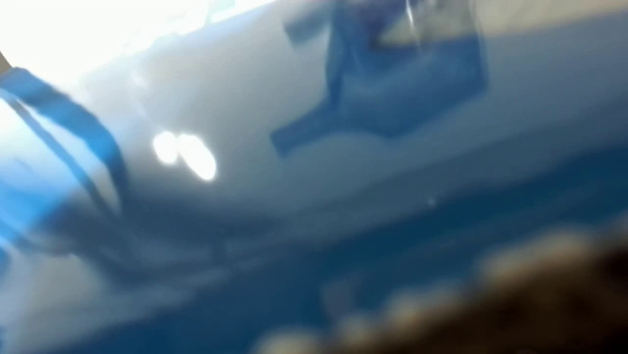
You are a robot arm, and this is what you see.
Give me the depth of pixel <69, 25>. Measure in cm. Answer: ~21.8 cm
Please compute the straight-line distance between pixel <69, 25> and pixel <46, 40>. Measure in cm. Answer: ~1.8 cm
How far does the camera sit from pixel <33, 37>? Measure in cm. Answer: ~21.8 cm
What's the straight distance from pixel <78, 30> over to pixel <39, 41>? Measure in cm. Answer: ~2.5 cm
